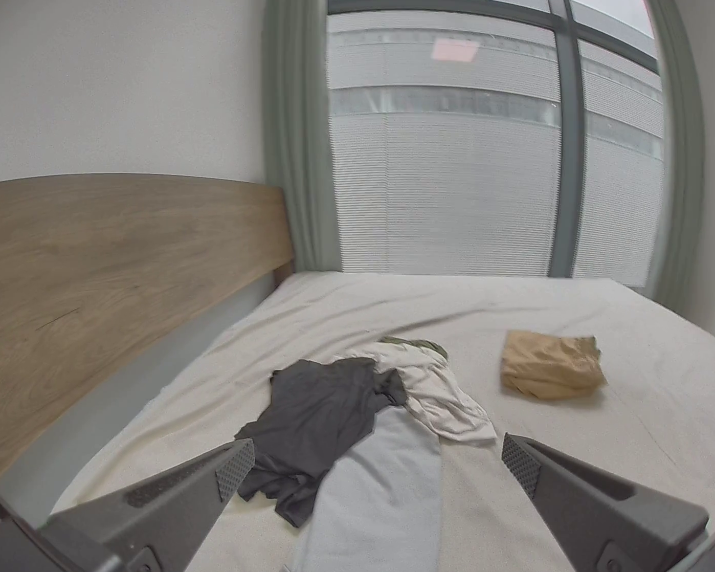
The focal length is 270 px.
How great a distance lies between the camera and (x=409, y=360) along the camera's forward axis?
52.0cm

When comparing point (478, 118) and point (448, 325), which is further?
point (478, 118)

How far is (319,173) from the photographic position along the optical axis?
1280 millimetres

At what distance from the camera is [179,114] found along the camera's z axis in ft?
2.17

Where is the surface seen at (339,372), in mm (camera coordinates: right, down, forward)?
(-38, 174, 514)

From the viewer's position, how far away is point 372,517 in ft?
0.81

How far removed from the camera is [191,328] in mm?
677

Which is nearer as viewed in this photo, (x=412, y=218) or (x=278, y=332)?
(x=278, y=332)

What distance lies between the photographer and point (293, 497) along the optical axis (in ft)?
0.88

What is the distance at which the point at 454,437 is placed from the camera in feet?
1.23

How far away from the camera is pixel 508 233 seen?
1.41 m

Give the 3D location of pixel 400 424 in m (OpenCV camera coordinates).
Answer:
(0.068, 0.226, 0.392)

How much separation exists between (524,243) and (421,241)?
0.64 metres

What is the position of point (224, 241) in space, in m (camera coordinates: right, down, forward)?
(-0.447, -0.155, 0.839)

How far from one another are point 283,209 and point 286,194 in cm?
7.9

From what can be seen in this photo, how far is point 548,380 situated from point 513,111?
1.51 m

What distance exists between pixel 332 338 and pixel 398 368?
26.3 cm

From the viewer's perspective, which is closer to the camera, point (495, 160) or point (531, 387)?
point (531, 387)

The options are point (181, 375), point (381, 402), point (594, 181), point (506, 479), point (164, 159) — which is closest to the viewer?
point (506, 479)

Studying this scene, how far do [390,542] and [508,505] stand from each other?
17.3 cm

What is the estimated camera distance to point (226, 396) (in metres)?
0.48

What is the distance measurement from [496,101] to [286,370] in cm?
169.0

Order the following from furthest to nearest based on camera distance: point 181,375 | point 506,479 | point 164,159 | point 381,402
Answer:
point 164,159
point 181,375
point 381,402
point 506,479
